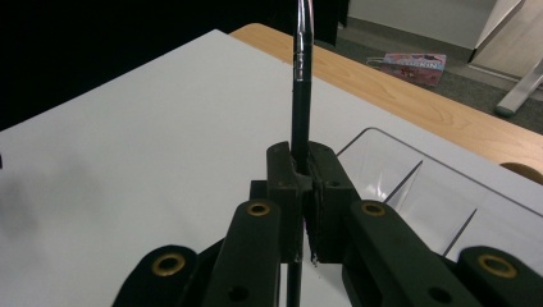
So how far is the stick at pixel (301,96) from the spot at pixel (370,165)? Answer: 156 mm
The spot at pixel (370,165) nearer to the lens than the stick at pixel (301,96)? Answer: no
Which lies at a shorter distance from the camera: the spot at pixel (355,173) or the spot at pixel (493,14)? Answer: the spot at pixel (355,173)
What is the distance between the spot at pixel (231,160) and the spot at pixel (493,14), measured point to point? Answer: 1717 mm
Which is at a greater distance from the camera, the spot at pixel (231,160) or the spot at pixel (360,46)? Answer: the spot at pixel (360,46)
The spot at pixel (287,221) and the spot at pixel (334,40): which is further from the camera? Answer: the spot at pixel (334,40)
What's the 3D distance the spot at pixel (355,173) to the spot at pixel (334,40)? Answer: 1509 mm
